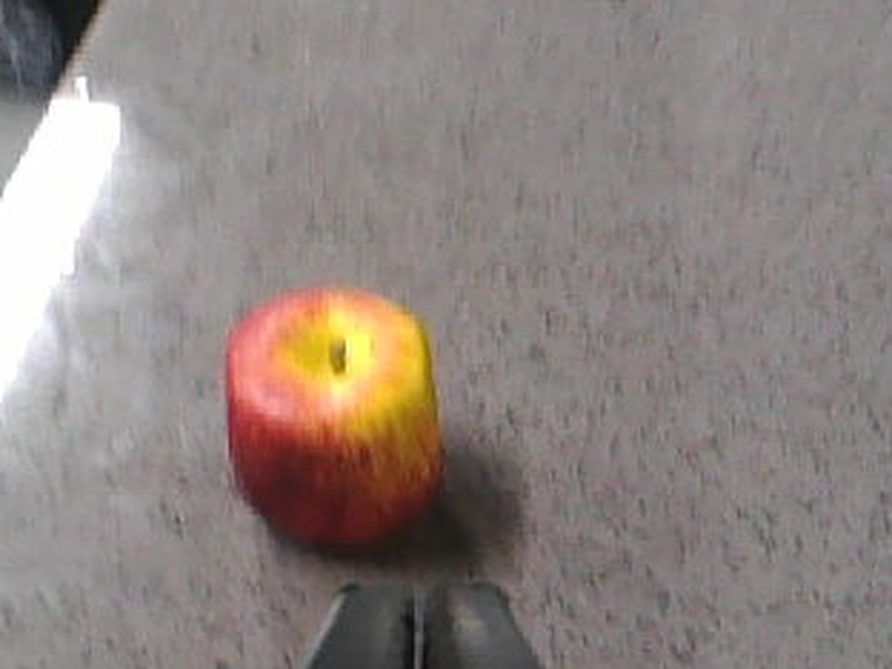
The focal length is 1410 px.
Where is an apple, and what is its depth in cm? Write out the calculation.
Location: (335, 418)
Opposite edges: (334, 290), (334, 547)
Apparent size = 547 - 290 = 257 px
Actual size: about 7.9 cm
Depth = focal length * actual size / apparent size = 1410 * 7.9 / 257 = 43.3 cm
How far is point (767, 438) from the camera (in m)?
0.487
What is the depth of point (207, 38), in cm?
65.5
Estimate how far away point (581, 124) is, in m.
0.617
